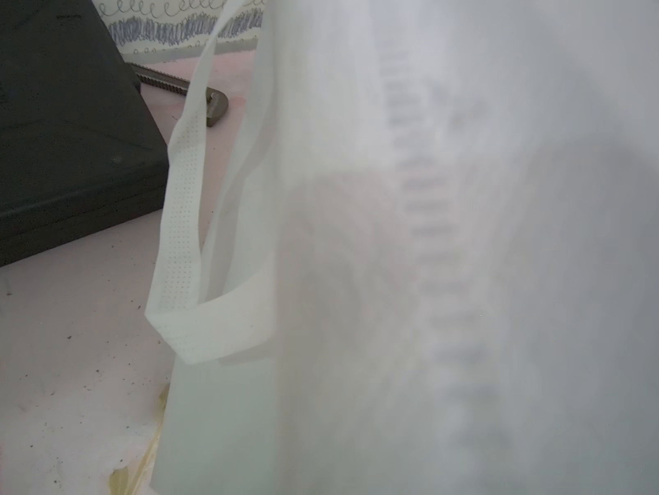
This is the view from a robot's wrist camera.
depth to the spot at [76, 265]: 10.0 inches
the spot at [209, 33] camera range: 15.7 inches
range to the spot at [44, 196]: 8.2 inches
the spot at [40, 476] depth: 8.0 inches
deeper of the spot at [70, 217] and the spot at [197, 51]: the spot at [197, 51]
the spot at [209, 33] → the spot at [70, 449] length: 18.5 inches
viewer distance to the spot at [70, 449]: 8.3 inches
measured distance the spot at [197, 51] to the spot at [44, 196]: 11.8 inches
